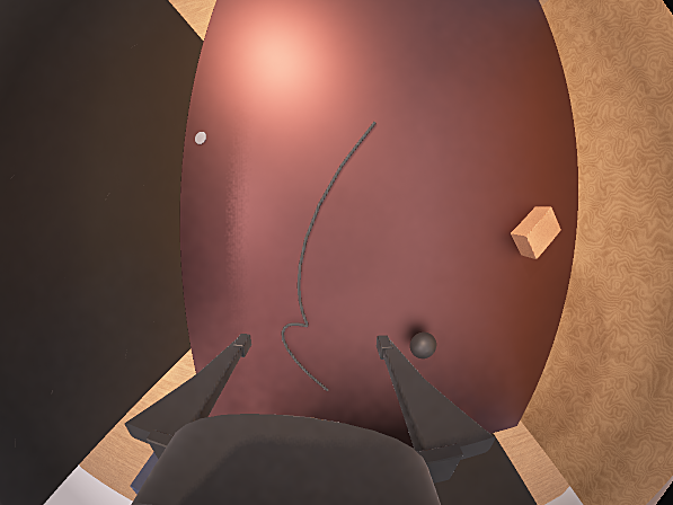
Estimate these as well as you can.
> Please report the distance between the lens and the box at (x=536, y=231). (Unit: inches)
Its depth is about 12.7 in.
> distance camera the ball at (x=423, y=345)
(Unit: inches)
14.0 in.
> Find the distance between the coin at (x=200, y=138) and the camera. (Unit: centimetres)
I'd say 34.1 cm.
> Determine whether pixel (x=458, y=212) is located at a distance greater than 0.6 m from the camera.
no
